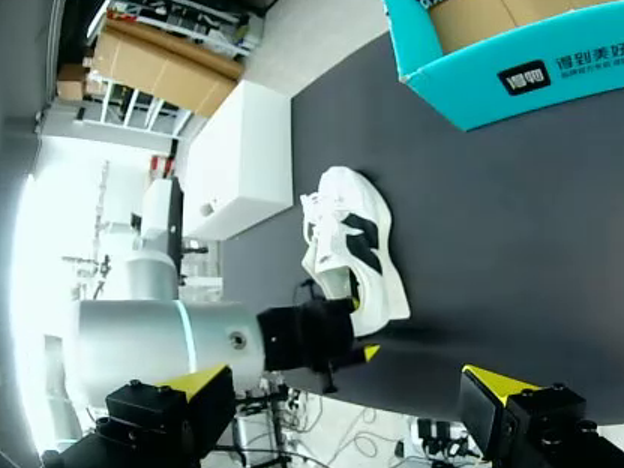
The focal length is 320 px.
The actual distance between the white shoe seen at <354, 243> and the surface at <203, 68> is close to 3542mm.
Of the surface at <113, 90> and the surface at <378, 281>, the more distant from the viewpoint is the surface at <113, 90>.
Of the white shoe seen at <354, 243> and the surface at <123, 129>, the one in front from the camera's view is the white shoe seen at <354, 243>.
